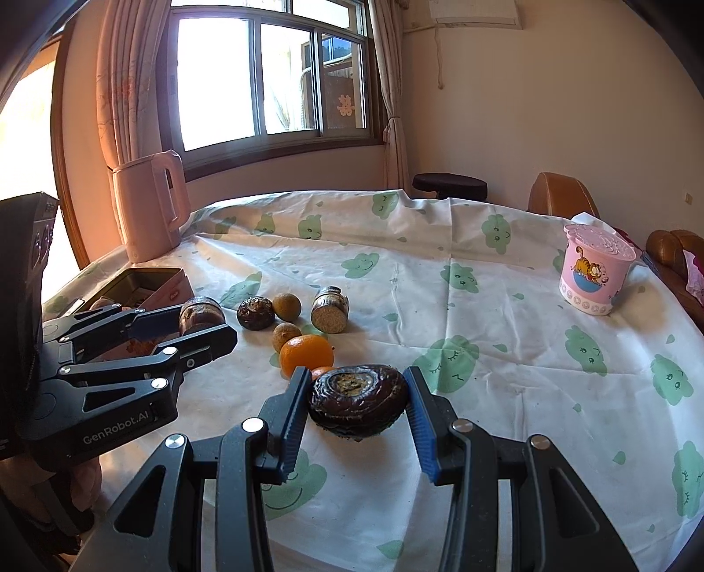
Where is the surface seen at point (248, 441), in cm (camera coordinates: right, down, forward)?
(-3.1, 4.0, 6.6)

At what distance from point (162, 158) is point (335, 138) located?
63.80 inches

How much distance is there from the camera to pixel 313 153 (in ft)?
5.107

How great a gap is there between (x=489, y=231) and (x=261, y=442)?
0.369 metres

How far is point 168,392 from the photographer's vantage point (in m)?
0.083

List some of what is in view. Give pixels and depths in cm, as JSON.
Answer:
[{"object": "dark wrinkled fruit", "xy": [357, 398], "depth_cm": 9.5}]

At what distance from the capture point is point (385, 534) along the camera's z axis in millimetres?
99

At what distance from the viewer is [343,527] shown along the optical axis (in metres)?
0.104

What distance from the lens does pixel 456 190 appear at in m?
1.739

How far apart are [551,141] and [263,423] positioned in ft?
8.190

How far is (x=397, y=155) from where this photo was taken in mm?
2051

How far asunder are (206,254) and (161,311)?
29.9 cm

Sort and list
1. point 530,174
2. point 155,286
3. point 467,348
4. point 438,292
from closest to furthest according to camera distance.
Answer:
point 467,348, point 438,292, point 155,286, point 530,174

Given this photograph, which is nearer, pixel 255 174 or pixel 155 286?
pixel 155 286

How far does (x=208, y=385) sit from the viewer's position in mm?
187

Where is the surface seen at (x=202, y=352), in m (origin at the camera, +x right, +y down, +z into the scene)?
(-0.080, 0.026, 0.124)

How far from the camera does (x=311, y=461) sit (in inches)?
5.47

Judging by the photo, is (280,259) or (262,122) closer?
(280,259)
